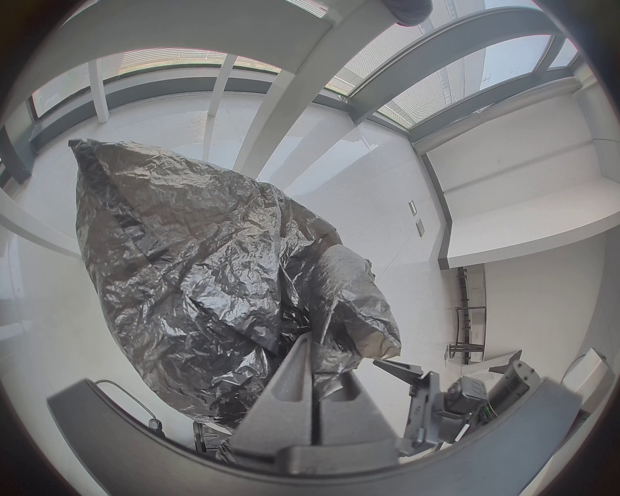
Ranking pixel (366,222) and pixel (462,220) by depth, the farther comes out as pixel (462,220).
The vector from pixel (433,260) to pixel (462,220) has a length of 126cm.
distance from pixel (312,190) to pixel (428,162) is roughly 230cm
